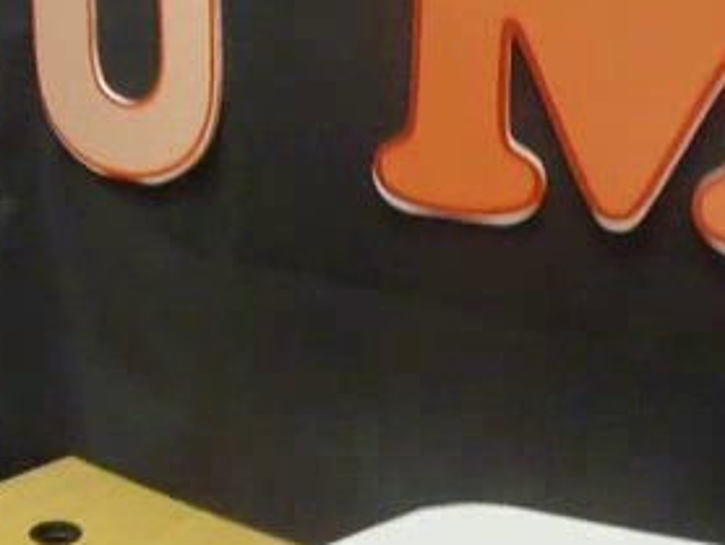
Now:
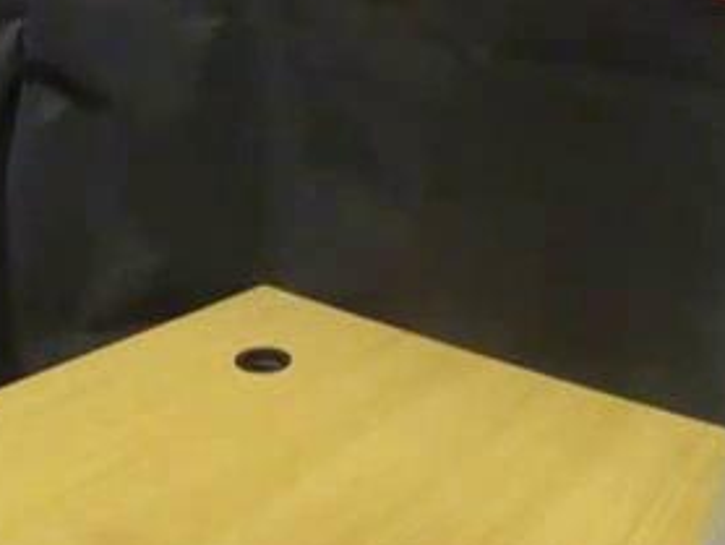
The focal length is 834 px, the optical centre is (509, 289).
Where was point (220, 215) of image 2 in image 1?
[21, 389]
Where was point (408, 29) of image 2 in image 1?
[162, 231]
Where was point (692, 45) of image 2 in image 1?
[399, 256]
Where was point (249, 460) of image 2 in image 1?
out of view
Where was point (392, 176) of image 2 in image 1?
[156, 363]
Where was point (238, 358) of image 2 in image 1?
[33, 530]
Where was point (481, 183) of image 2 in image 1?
[228, 376]
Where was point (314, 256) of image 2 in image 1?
[108, 434]
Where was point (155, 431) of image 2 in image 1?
out of view
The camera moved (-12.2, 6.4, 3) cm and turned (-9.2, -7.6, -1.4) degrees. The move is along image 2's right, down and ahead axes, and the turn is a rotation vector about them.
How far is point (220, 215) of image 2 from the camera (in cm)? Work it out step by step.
Match in image 1: (21, 389)
Lens distortion: too large to triangulate
Estimated depth ~ 82.2 cm
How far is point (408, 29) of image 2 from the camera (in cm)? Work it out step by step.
Match in image 1: (162, 231)
Lens distortion: too large to triangulate
Estimated depth ~ 64.3 cm
